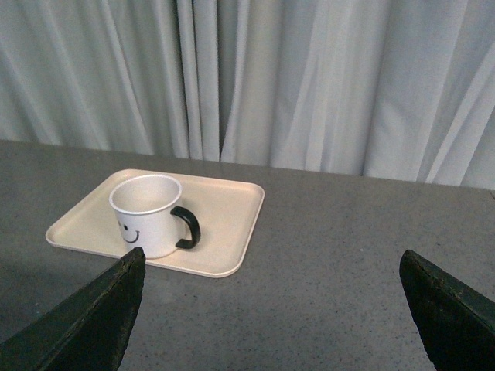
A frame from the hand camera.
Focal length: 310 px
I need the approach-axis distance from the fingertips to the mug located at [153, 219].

Roughly 9.3 inches ahead of the tips.

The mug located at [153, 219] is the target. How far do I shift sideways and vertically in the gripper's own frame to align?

It's 5.0 inches to the left and 6.1 inches down in the gripper's frame.

